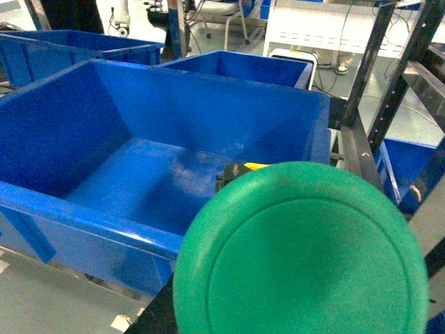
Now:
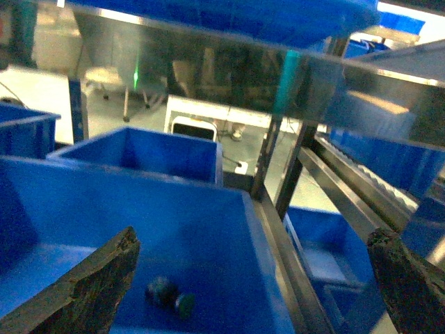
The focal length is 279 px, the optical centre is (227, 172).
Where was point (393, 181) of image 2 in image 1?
out of view
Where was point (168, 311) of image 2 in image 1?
hidden
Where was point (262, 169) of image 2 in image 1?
[356, 91]
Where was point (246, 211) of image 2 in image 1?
[317, 110]
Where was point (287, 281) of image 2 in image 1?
hidden
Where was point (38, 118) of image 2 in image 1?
[146, 46]
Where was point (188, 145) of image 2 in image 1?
[278, 67]
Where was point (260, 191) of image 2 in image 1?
[353, 117]
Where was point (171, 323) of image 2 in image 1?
hidden
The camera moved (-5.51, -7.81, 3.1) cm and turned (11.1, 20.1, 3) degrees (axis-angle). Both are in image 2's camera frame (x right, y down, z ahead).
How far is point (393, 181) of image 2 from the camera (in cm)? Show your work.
In image 1: out of view, so can't triangulate
Depth by eye ~ 73.1 cm
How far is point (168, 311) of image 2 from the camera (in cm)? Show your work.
In image 1: hidden, so can't triangulate
Depth by eye ~ 44.6 cm
